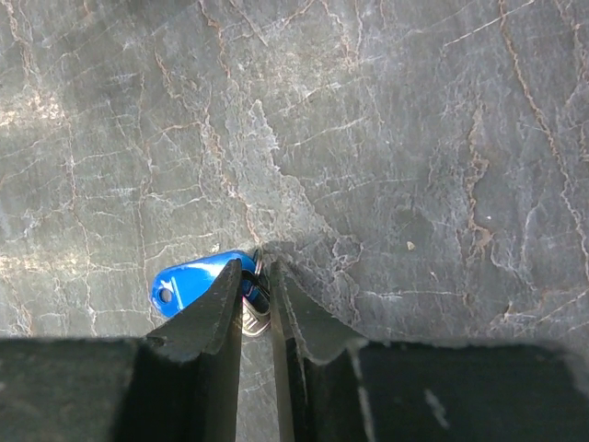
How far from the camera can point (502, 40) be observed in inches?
5.19

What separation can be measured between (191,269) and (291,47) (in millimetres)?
91

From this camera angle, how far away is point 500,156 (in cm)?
13.5

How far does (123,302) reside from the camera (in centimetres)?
16.9

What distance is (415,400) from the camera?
32 mm

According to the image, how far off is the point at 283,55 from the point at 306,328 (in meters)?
0.104

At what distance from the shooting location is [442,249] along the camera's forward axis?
141mm

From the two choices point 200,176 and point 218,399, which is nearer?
point 218,399

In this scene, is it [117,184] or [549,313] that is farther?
[117,184]

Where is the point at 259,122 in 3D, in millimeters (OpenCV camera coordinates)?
(-13, -37, 150)

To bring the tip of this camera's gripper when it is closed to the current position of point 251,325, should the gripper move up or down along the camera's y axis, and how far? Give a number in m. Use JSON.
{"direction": "down", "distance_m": 0.024}

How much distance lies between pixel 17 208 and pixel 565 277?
0.734 ft

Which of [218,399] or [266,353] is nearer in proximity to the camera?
[218,399]

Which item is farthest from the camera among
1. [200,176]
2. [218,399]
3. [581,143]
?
[200,176]

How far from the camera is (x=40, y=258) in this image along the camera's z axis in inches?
6.99

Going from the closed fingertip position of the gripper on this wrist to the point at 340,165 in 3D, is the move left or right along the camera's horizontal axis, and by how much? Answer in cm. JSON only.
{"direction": "right", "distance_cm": 3.1}

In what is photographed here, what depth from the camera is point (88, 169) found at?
0.550ft

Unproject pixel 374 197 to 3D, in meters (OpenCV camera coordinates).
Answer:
(0.028, -0.008, 0.144)

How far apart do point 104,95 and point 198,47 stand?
0.047 m

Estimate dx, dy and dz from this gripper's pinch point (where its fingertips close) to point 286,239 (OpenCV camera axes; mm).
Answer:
(11, -10, 3)

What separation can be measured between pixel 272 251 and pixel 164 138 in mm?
64

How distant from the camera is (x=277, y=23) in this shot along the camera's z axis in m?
0.146

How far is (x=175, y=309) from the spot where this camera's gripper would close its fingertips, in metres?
0.039

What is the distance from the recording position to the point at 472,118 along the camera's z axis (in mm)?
135

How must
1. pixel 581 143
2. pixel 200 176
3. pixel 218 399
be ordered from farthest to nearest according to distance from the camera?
pixel 200 176
pixel 581 143
pixel 218 399

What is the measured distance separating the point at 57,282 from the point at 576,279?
205 mm

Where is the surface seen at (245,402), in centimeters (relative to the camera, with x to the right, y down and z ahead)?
(-2.0, 7.4, 16.1)
